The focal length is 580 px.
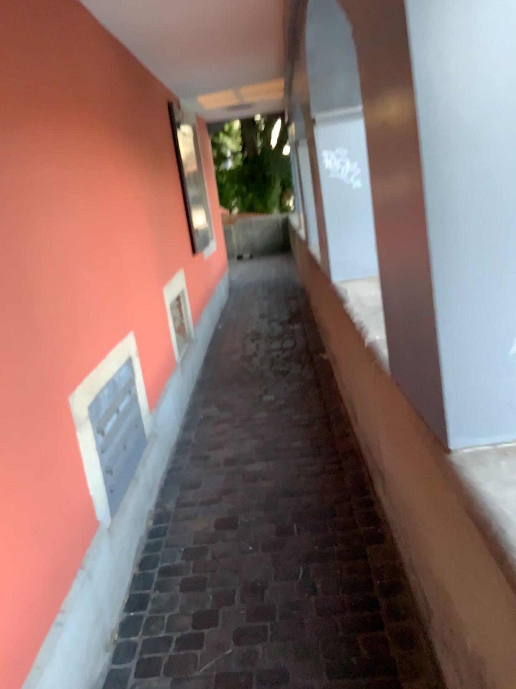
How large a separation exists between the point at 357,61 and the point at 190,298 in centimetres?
335

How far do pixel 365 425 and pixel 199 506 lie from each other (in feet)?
2.81

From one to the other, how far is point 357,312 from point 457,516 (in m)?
1.78

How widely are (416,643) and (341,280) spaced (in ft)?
6.53

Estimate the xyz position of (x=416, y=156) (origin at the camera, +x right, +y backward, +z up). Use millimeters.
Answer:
(310, -1119, 350)

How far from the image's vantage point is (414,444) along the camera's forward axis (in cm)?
154

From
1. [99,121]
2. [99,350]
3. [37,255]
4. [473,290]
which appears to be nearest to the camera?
[473,290]

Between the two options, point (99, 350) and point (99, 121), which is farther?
point (99, 121)

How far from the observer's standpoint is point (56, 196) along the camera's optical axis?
190 centimetres

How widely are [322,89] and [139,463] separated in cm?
204

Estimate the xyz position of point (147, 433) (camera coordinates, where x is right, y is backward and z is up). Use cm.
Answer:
(-52, -276, -46)

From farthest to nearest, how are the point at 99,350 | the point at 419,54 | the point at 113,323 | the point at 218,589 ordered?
the point at 113,323
the point at 99,350
the point at 218,589
the point at 419,54

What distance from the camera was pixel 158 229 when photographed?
3605mm

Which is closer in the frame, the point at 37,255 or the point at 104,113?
the point at 37,255

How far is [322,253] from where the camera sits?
342 cm

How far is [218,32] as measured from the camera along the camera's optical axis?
11.1ft

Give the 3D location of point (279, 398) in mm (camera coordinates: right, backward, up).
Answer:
(142, -3598, -382)

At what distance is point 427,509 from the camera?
1412mm

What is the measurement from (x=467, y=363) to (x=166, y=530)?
162cm

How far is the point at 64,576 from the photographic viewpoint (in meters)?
1.59

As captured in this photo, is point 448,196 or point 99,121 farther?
point 99,121

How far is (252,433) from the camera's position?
316 centimetres

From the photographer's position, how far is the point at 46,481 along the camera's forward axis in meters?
1.57
